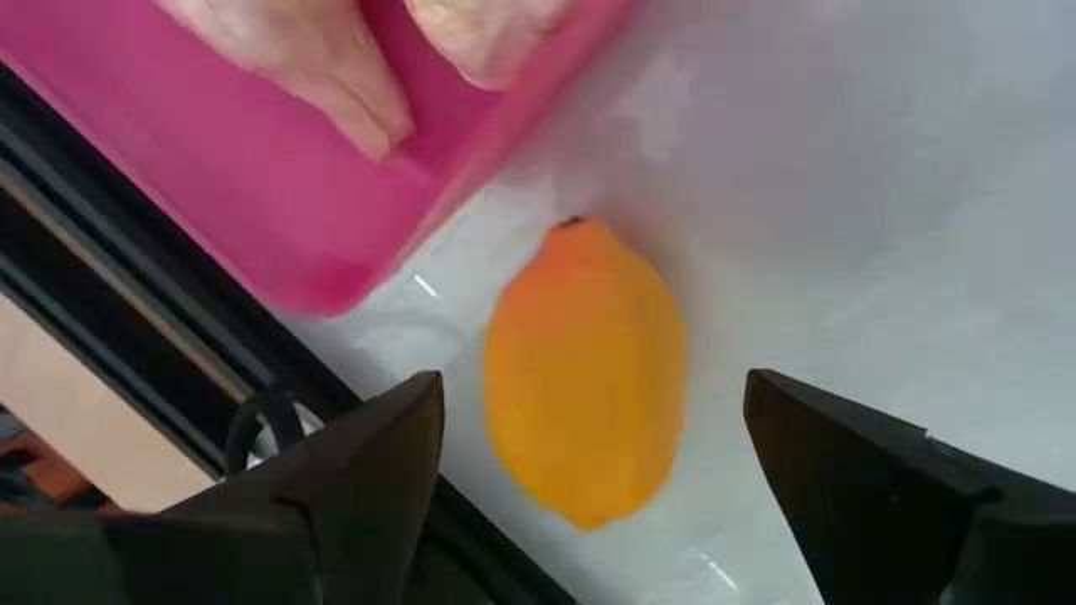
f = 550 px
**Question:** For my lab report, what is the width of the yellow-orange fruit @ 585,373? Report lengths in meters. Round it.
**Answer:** That'd be about 0.05 meters.

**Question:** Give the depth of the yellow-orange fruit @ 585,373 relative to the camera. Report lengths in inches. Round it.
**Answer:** Maybe 5 inches.

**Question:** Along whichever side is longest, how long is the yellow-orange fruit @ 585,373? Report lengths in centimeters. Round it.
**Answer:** Approximately 7 centimeters.

